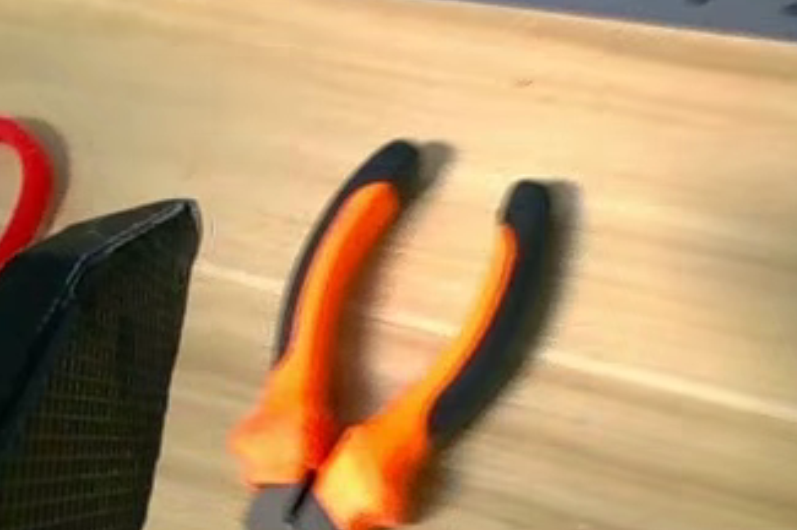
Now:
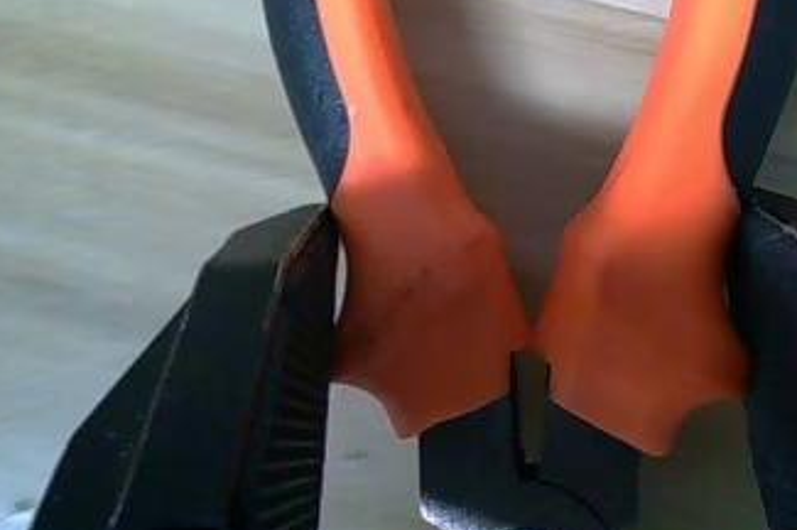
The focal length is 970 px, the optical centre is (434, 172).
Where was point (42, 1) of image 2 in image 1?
hidden
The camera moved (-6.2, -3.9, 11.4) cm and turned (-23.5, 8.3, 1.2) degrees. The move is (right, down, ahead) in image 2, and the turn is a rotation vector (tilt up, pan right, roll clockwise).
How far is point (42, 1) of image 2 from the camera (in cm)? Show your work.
Same point in image 1: hidden, so can't triangulate
Depth by eye ≈ 11.8 cm
